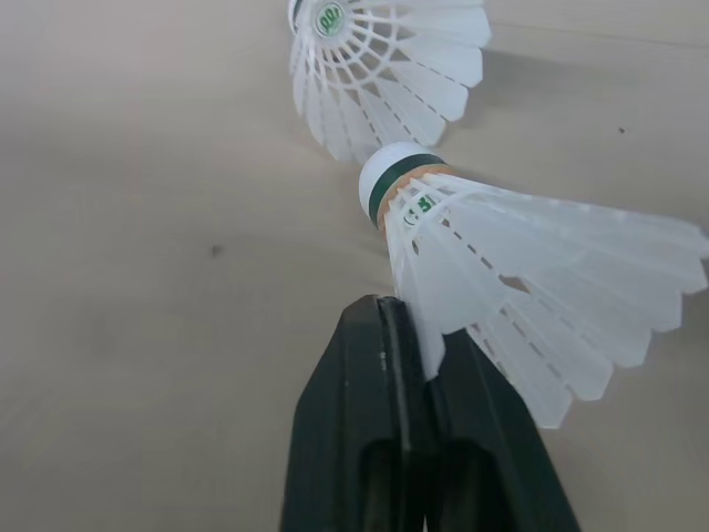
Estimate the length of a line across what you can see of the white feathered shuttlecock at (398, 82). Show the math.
True span ≈ 6.3 cm
Edges: (294, 82), (479, 82)
Span in pixels = 479 − 294 = 185 px
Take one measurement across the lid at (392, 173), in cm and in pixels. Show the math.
True span ≈ 2.3 cm
Edges: (361, 202), (422, 146)
Span in pixels = √((422 − 361)² + (202 − 146)²) = 83 px
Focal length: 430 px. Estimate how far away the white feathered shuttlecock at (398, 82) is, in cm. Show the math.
Depth = focal length × true span ÷ span in pixels = 430 × 6.3 ÷ 185 = 14.6 cm
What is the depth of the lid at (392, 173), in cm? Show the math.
Depth = focal length × true span ÷ span in pixels = 430 × 2.3 ÷ 83 = 11.9 cm
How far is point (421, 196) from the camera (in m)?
0.107
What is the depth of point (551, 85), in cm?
15.5
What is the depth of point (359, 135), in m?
0.141
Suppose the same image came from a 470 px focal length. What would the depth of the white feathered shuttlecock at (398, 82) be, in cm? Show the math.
Depth = focal length × true span ÷ span in pixels = 470 × 6.3 ÷ 185 = 16.0 cm
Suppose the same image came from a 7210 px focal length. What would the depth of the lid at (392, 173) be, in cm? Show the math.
Depth = focal length × true span ÷ span in pixels = 7210 × 2.3 ÷ 83 = 199.8 cm
